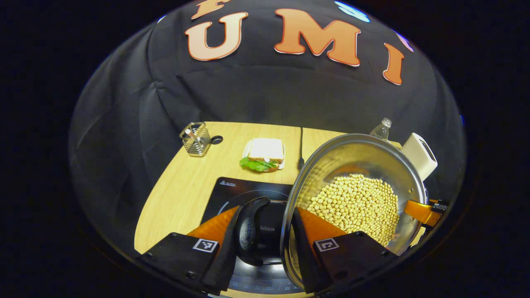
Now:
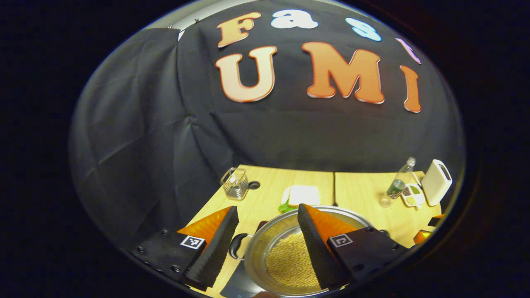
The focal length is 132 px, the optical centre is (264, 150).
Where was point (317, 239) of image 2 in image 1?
on the gripper
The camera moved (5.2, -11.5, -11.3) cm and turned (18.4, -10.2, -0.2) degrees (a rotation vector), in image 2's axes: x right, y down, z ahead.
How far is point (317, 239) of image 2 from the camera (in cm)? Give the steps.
Same point in image 1: it moves with the camera, so can't triangulate
Depth ≈ 7.1 cm
